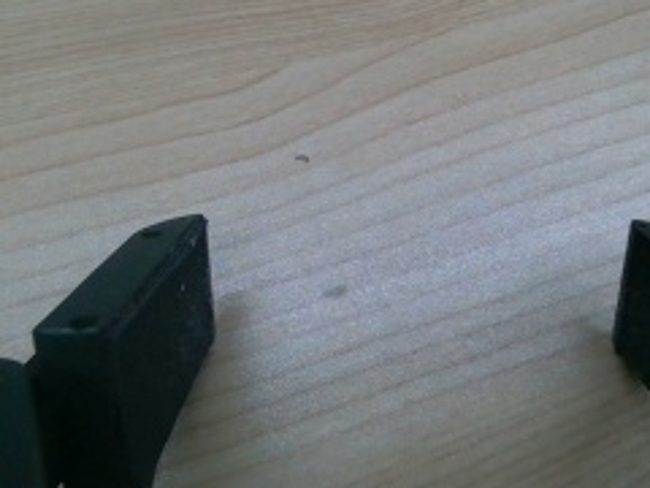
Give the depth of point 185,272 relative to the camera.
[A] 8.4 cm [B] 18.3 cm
[A] 8.4 cm
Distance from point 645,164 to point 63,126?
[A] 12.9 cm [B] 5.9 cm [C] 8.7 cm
[A] 12.9 cm
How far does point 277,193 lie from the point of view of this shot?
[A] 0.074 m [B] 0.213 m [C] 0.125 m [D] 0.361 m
[C] 0.125 m
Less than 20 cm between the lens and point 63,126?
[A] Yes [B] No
[A] Yes
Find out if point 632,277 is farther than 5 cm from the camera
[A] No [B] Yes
[B] Yes
